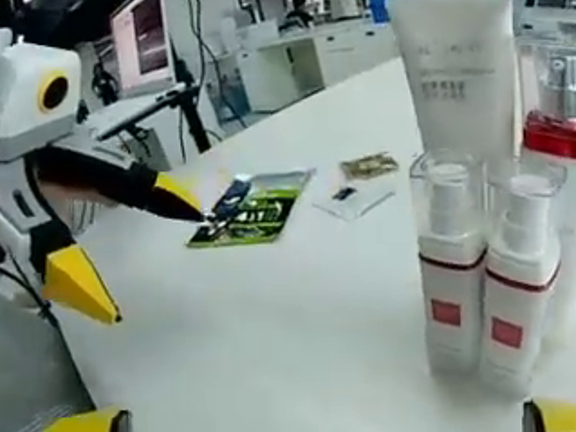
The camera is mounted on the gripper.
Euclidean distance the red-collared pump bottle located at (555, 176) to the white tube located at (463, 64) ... 3 inches
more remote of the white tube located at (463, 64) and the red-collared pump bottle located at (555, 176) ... The white tube
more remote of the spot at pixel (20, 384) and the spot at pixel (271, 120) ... The spot at pixel (271, 120)
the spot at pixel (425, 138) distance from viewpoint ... 7 inches
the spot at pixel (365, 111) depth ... 26 inches
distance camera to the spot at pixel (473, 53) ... 6 inches
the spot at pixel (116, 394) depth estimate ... 10 inches
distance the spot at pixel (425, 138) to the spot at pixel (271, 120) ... 24 inches
